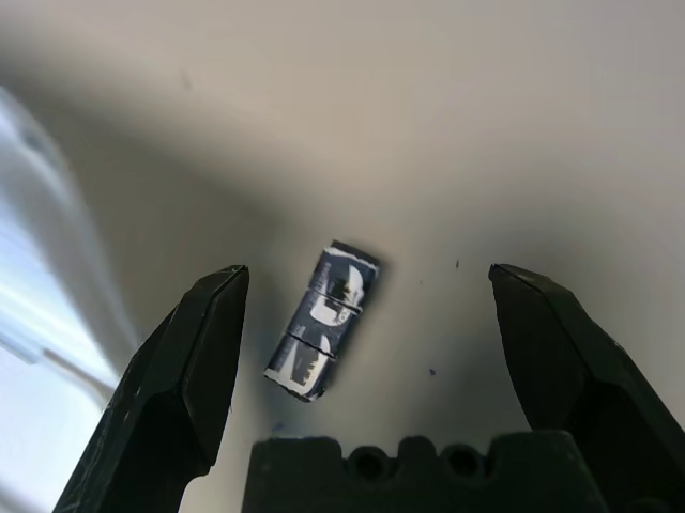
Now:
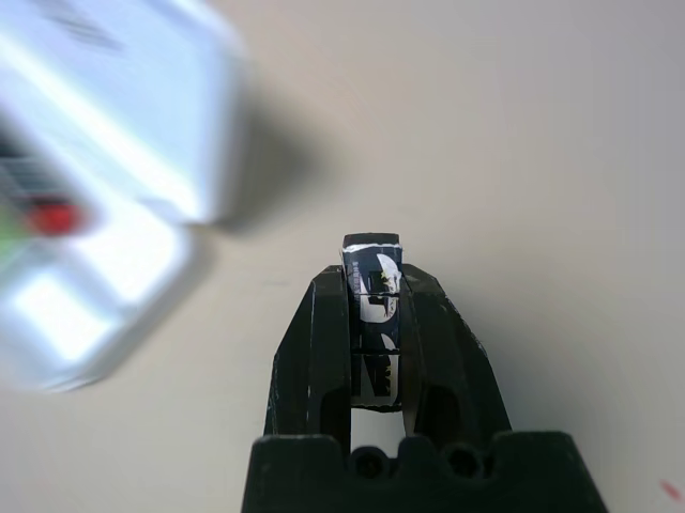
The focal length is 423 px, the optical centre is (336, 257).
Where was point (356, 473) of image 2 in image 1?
on the gripper
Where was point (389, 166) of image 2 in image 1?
[410, 203]
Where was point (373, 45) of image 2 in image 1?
[346, 16]
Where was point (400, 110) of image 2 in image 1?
[410, 110]
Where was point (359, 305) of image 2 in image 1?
moved
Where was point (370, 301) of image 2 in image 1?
moved
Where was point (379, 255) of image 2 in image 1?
moved
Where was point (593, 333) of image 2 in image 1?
out of view
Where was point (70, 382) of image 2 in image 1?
out of view
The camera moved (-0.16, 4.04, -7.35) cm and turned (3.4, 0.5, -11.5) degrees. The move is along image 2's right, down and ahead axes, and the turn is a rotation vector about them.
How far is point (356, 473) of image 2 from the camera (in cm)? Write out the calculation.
Match in image 1: it moves with the camera, so can't triangulate
Depth ≈ 6.1 cm
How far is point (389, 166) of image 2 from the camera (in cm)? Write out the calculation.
Match in image 1: (410, 203)
Lens distortion: small
Corrected for the turn = (410, 203) rotated by (-3.4, -0.5, 11.5) degrees = (413, 244)
Disparity in y = 244 − 166 = 78 px
Pixels from centre = 244 − 257 = -13 px
Depth = (focal length × move down − pixels from centre × move ahead) ÷ disparity = (423 × 4.04 − (-13) × (-7.35)) ÷ 78 = (1708.92 − 95.55) ÷ 78 = 1613.37 ÷ 78 = 20.7 cm
